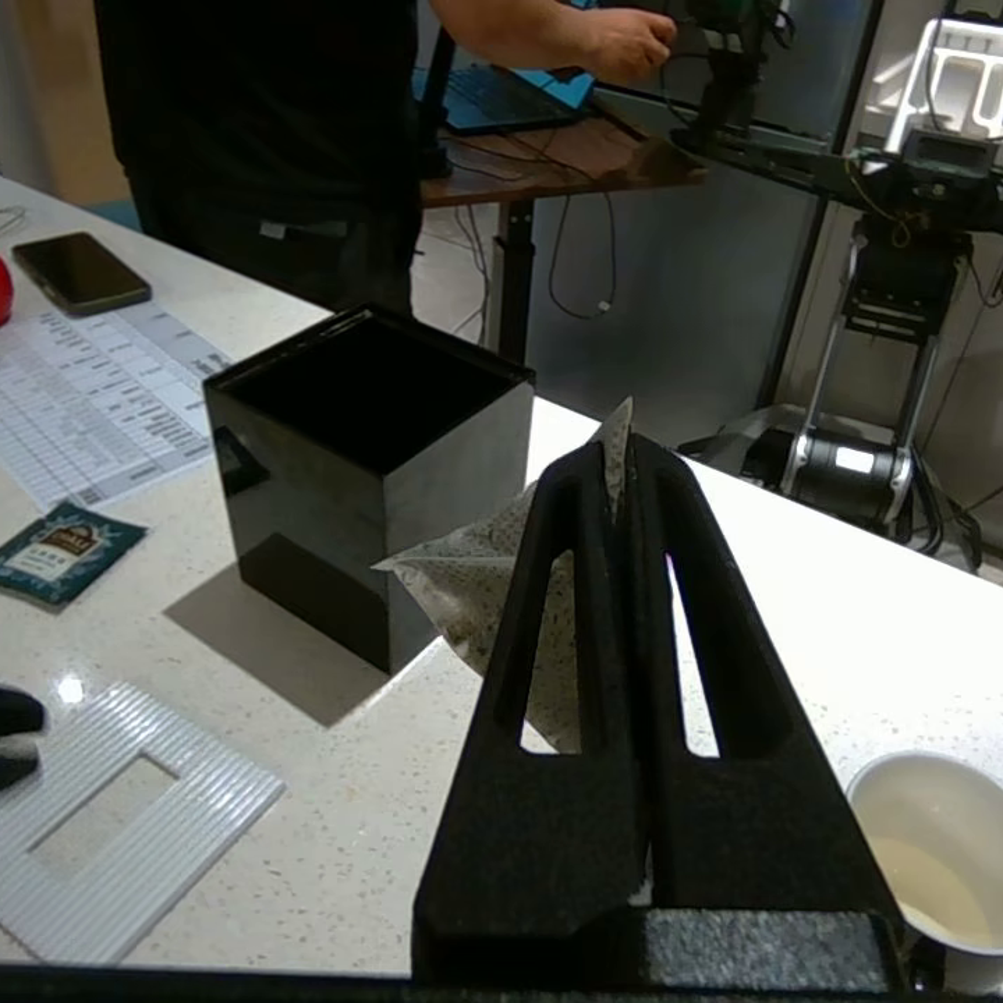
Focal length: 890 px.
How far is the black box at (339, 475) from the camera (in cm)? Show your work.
Actual size ≈ 19.7 cm
Opposite edges: (267, 596), (428, 328)
Apparent size = sqrt((428 - 267)^2 + (596 - 328)^2) = 313 px
Distance = focal length * actual size / apparent size = 890 * 19.7 / 313 = 56.0 cm
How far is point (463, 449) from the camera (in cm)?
48.3
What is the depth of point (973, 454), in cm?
154.7
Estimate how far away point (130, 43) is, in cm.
88.1
